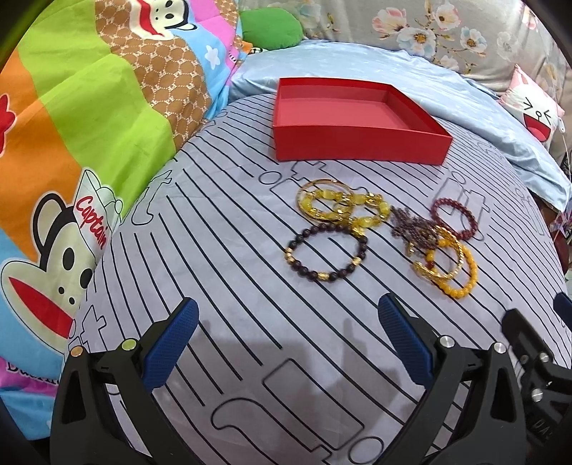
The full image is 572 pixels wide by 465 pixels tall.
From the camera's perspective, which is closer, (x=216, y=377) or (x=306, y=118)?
(x=216, y=377)

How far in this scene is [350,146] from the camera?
0.787 feet

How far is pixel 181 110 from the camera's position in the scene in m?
0.290

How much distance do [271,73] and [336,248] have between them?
462 mm

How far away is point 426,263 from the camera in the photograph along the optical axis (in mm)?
170

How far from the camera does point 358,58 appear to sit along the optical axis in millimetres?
605

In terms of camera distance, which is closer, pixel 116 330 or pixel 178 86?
pixel 116 330

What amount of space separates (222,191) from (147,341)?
0.191 metres

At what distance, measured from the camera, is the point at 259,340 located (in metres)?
0.144

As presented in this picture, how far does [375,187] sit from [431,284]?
0.396 ft

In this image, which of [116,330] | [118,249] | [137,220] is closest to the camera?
[116,330]

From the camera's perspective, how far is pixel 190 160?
0.276 meters

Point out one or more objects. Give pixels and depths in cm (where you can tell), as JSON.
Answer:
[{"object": "bright monkey-print quilt", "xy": [72, 143]}, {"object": "empty red box", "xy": [358, 118], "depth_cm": 33.4}, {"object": "orange bead bracelet", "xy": [473, 273]}]

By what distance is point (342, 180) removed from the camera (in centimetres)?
23.6

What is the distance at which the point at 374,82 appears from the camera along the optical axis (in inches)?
13.91

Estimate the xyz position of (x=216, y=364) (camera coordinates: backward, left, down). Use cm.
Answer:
(-13.3, 5.0, 9.6)

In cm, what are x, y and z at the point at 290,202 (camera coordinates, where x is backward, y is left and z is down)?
(-21.9, -0.5, -3.0)

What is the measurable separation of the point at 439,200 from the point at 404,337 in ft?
0.649
